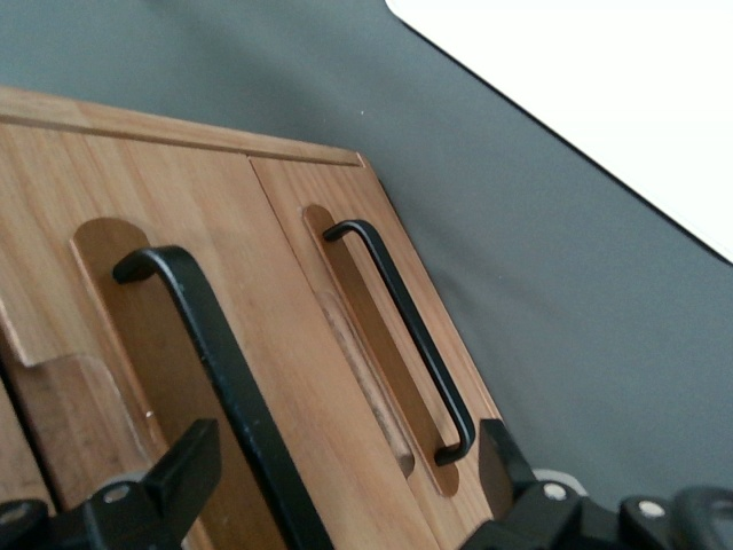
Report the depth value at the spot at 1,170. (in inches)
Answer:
6.1 inches
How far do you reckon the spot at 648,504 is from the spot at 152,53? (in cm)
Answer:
61.9 centimetres
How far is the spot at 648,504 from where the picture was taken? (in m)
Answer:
0.089 metres
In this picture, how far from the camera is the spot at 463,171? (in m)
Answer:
0.381 metres
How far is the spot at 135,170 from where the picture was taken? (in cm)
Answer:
20.2 centimetres
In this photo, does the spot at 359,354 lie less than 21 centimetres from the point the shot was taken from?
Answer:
nope
